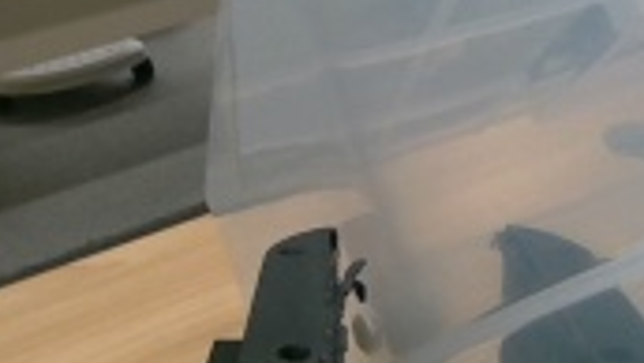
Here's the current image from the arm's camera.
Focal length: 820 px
Operator: I want to know how far pixel 144,147 is from the camera. (Unit: m)
Robot: 1.76
Operator: Would pixel 196,61 be more than 0.9 m from the camera in this shot? Answer yes or no.
Robot: yes
Operator: Pixel 16,316 vs pixel 129,174: is the first one farther from the camera? Answer yes or no.
Robot: no
Operator: What is the distance between the camera and pixel 114,162, in m?
Robot: 1.73
Operator: Is pixel 147,1 in excess of 2 m from the lens? Answer yes or no.
Robot: no
Operator: What distance separates pixel 16,316 from pixel 196,61, in m?
Robot: 1.68
Operator: i need the depth for pixel 43,316
(Unit: m)
Robot: 0.45
